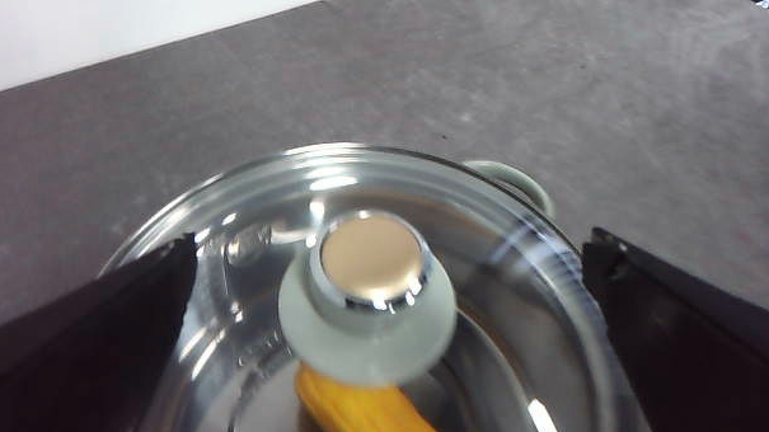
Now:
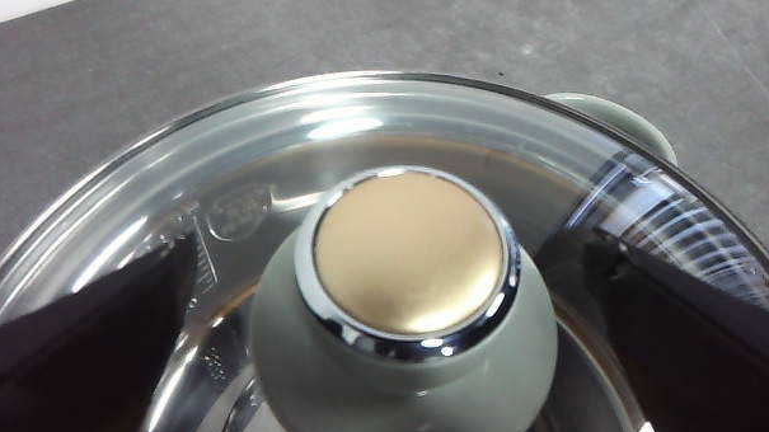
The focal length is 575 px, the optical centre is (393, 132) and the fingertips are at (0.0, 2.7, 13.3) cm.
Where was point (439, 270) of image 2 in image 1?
[387, 267]
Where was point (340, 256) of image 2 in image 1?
[335, 259]
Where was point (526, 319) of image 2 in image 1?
[435, 300]
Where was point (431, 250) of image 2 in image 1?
[386, 259]
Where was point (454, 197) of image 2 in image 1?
[399, 230]
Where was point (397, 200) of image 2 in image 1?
[367, 230]
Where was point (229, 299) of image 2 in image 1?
[244, 304]
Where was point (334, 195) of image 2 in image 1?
[331, 227]
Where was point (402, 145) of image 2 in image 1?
[369, 197]
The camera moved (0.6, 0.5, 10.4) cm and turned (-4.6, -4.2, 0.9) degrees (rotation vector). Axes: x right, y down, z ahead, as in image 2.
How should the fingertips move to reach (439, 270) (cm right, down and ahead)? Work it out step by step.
In image 1: (387, 267)
Lens distortion: small
Corrected for the turn = (387, 267) rotated by (4.6, 4.2, -0.9) degrees = (431, 219)
Parallax in y = 219 - 270 = -51 px
Pixels from centre = 219 - 132 = 87 px
Depth = (focal length * move down - pixels from centre * move ahead) / parallax = (575 * 0.5 - 87 * 10.4) / (-51) = (287.5 - 904.8) / (-51) = -617.3 / (-51) = 12.1 cm
Right of the camera = (x - centre x) * depth / focal length = (439 - 393) * 12.1 / 575 = 1.0 cm
Down from the camera = (y - centre y) * depth / focal length = (270 - 132) * 12.1 / 575 = 2.9 cm
From the fingertips = (right, down, depth) - fingertips = (1.0, 2.9, 12.1) - (0.0, 2.7, 13.3) = (1.0, 0.2, -1.2) cm
Is that point where the fingertips would close? yes
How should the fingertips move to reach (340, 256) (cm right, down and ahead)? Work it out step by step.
In image 1: (335, 259)
Lens distortion: small
Corrected for the turn = (335, 259) rotated by (4.6, 4.2, -0.9) degrees = (379, 211)
Parallax in y = 211 - 256 = -45 px
Pixels from centre = 211 - 132 = 79 px
Depth = (focal length * move down - pixels from centre * move ahead) / parallax = (575 * 0.5 - 79 * 10.4) / (-45) = (287.5 - 821.6) / (-45) = -534.1 / (-45) = 11.9 cm
Right of the camera = (x - centre x) * depth / focal length = (340 - 393) * 11.9 / 575 = -1.1 cm
Down from the camera = (y - centre y) * depth / focal length = (256 - 132) * 11.9 / 575 = 2.6 cm
From the fingertips = (right, down, depth) - fingertips = (-1.1, 2.6, 11.9) - (0.0, 2.7, 13.3) = (-1.1, -0.1, -1.4) cm
Is that point where the fingertips would close? yes
